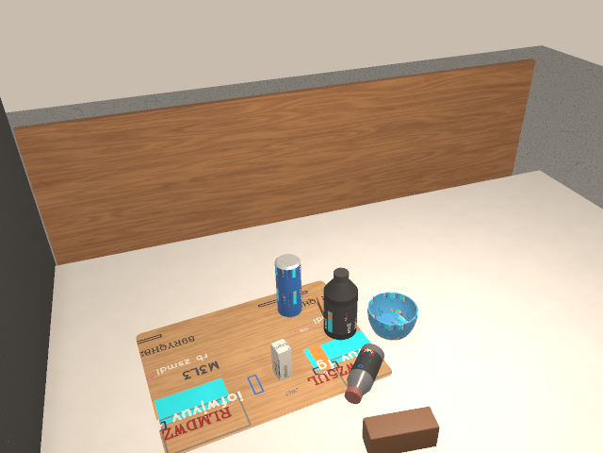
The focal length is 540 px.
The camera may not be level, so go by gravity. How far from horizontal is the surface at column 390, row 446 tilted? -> 90 degrees.
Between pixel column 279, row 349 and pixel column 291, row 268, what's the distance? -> 17.5 centimetres.
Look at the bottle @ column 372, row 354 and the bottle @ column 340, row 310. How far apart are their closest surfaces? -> 5.7 centimetres.
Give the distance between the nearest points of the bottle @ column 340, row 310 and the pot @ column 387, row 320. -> 2.1 centimetres.
